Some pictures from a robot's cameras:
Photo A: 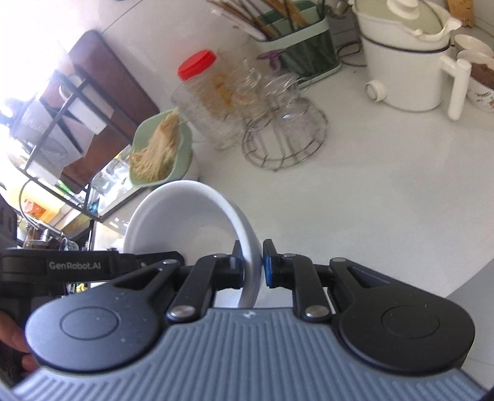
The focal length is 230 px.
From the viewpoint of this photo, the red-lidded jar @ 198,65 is forty centimetres away.
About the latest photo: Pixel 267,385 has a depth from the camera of three centimetres.
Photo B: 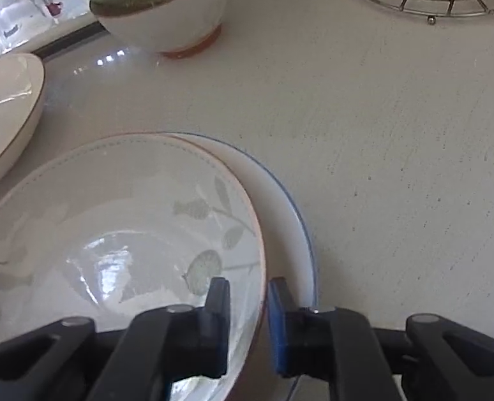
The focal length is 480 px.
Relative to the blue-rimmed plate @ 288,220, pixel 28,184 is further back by three centimetres.
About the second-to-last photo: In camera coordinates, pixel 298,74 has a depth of forty-four centimetres.
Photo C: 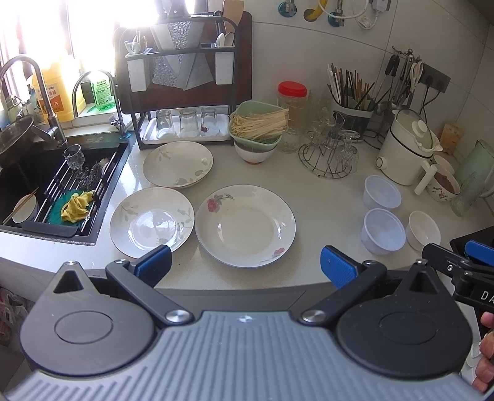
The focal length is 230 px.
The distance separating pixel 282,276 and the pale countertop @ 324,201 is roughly twenty-four centimetres.
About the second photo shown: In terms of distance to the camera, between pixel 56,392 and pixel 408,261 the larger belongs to pixel 408,261.
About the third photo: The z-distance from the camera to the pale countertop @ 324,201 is fifty-six centimetres.
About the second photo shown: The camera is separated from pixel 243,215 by seventeen centimetres.
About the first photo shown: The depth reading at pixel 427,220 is twenty-four centimetres.
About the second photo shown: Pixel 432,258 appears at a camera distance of twenty centimetres.
